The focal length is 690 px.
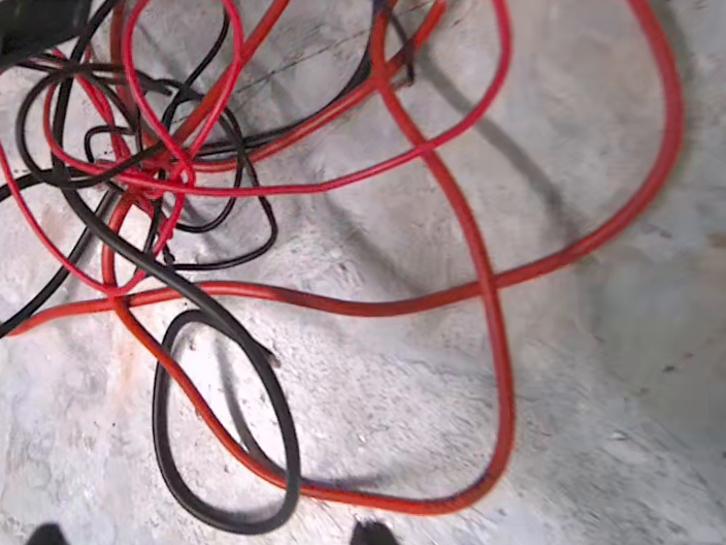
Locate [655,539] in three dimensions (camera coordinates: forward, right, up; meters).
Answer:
(0.177, 0.059, -0.051)

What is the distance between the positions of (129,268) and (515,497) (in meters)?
0.11

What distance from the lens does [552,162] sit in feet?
0.58

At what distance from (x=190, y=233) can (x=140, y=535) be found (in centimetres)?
8.0

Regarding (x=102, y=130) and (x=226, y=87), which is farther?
(x=102, y=130)

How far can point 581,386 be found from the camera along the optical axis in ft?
0.58

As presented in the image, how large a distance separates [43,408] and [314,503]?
0.278ft

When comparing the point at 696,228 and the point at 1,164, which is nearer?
the point at 696,228

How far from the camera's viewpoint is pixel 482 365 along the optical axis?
0.593ft

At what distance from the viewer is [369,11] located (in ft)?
0.59

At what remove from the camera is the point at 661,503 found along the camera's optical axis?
0.578ft

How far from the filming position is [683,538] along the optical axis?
0.18 m

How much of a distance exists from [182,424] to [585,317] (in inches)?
4.12

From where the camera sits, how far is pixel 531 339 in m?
0.18

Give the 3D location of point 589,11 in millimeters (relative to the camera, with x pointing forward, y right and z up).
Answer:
(173, 51, 58)

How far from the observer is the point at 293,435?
0.18m

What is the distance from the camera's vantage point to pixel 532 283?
17.8 cm

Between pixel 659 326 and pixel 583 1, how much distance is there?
0.231 ft

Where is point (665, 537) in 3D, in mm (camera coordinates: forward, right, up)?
(176, 60, -51)

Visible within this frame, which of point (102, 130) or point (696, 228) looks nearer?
point (696, 228)

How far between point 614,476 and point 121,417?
0.405ft
